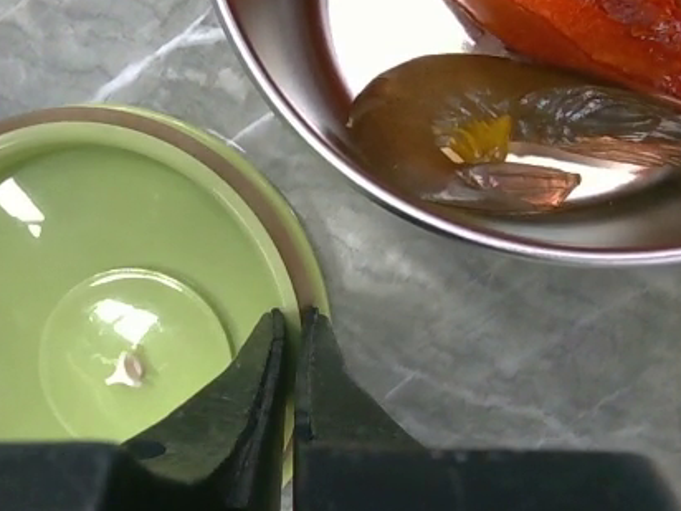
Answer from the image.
I want to know how far the spot at pixel (73, 224) is from the camera.
=> Around 6.0 inches
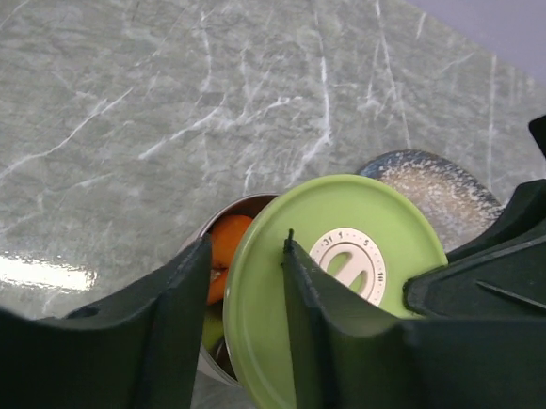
I want to know how far the spot at pixel (91, 316) is from the camera.
=> Around 2.8 inches
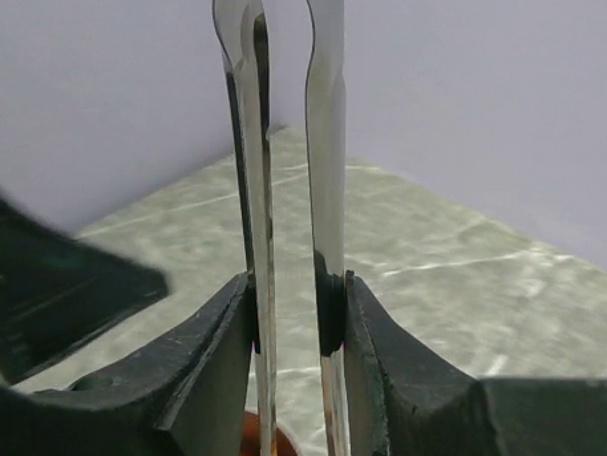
I want to know how far the spot at pixel (120, 201) is from the camera.
=> Around 27.3 inches
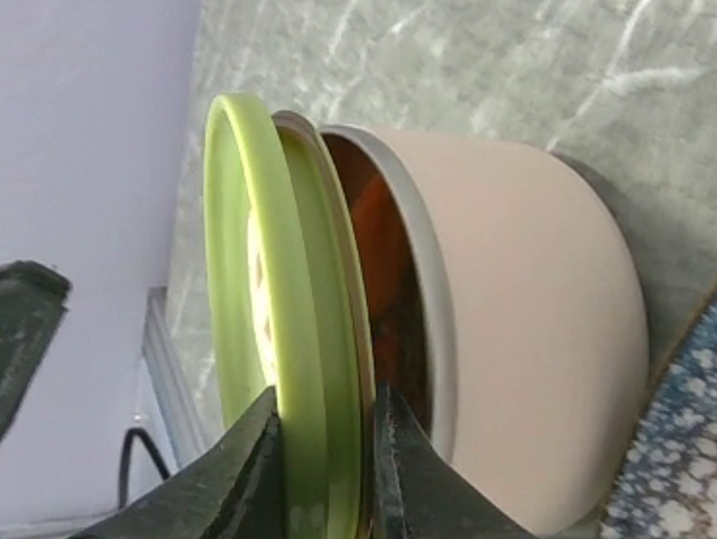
I want to know how far the spot at pixel (609, 158) is from the camera.
=> Around 7.6 inches
